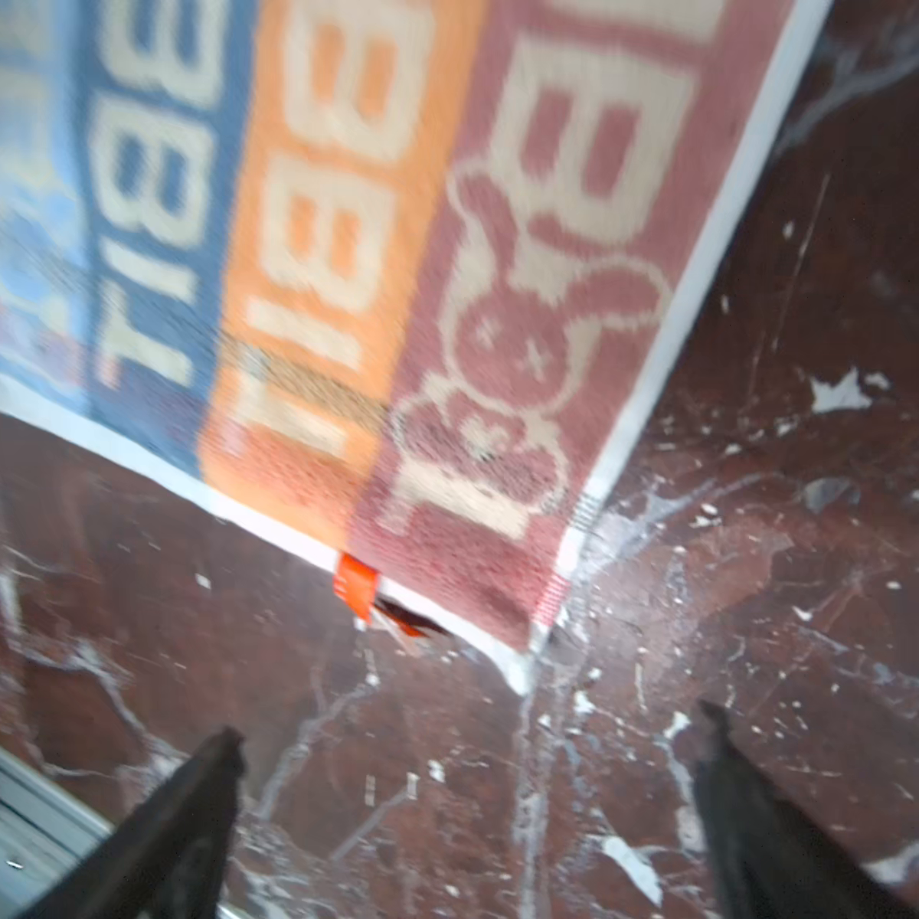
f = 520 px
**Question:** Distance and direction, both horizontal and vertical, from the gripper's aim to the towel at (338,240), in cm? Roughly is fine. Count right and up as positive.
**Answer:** (-3, 7)

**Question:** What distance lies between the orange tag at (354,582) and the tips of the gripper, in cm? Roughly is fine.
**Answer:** 9

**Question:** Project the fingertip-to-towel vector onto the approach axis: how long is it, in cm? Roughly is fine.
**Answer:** 10

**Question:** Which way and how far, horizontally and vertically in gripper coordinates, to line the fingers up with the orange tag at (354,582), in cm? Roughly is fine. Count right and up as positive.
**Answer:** (-4, -3)

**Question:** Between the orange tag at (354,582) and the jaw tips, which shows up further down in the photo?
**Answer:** the jaw tips

